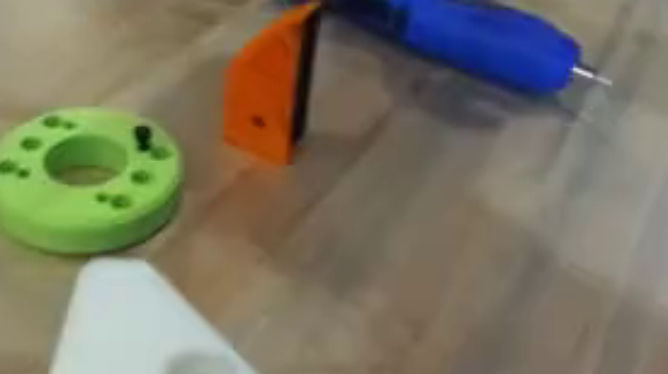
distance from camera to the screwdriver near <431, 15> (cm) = 53.2
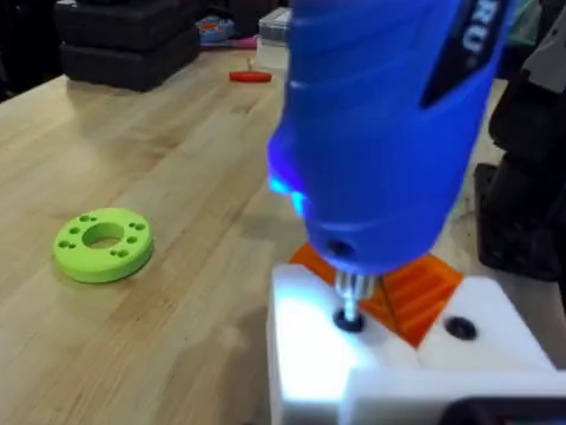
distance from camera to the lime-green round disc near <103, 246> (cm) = 40.3
